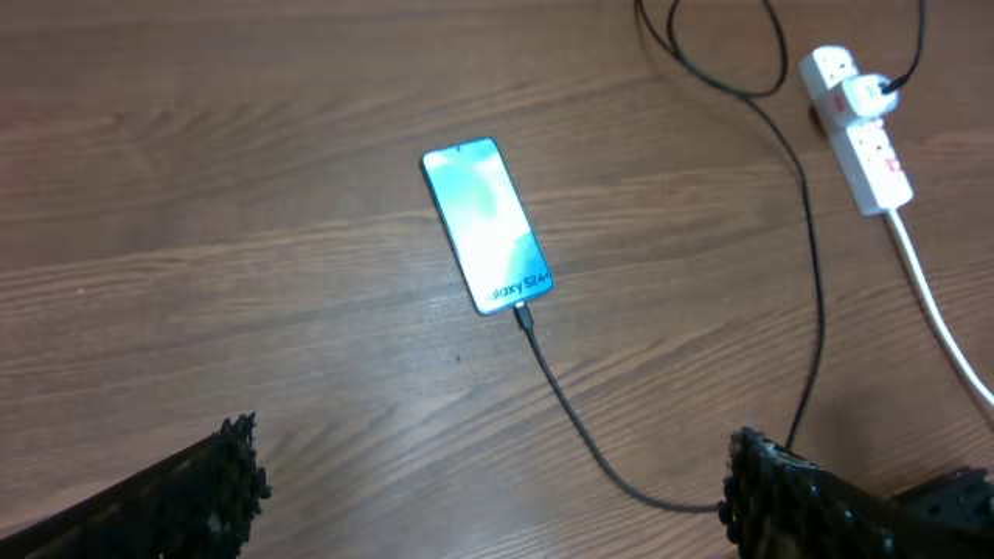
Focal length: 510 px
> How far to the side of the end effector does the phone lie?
Left by 0.6 cm
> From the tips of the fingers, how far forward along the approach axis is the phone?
35.5 cm
